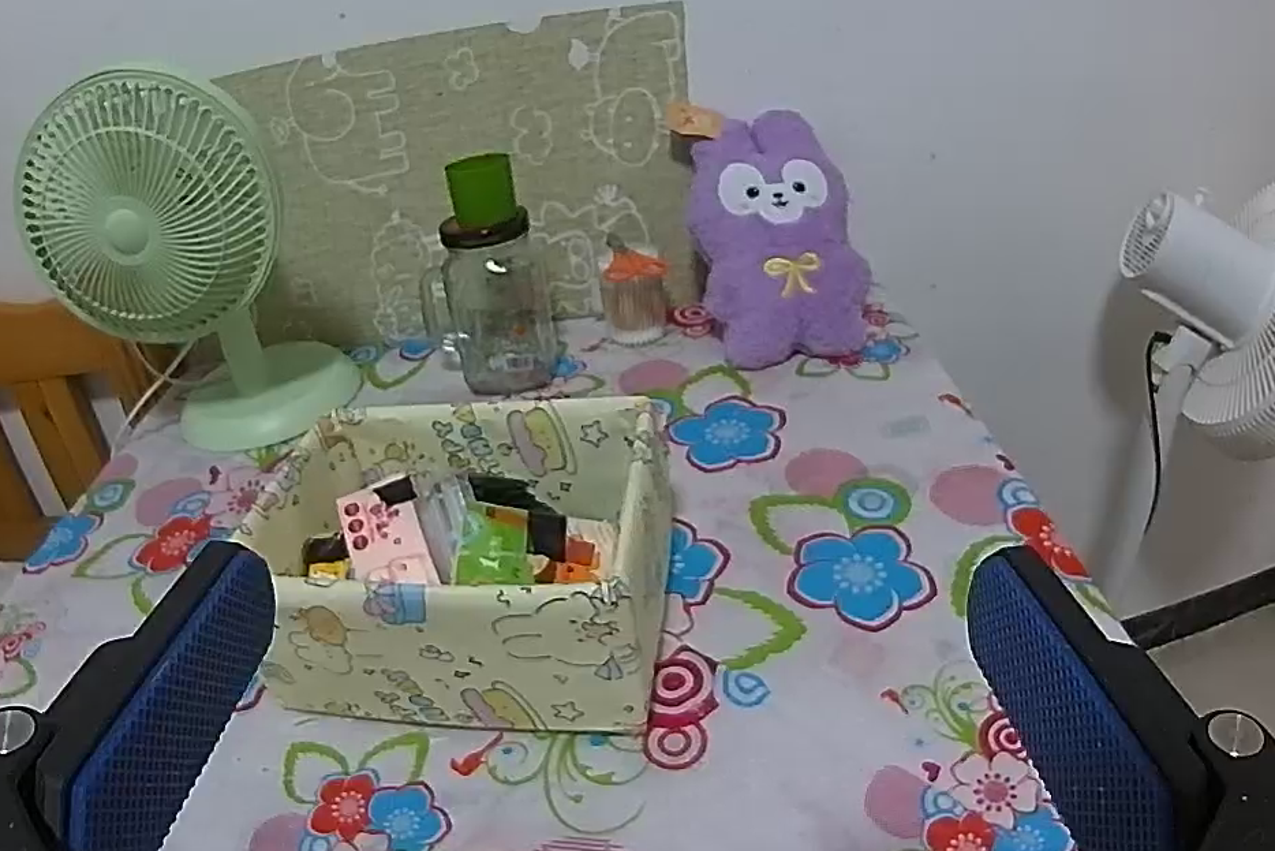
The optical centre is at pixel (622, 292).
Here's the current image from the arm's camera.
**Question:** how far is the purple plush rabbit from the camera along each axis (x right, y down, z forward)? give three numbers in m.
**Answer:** [0.118, -0.081, 0.669]

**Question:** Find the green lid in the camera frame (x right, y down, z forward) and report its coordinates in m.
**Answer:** [-0.102, -0.086, 0.632]

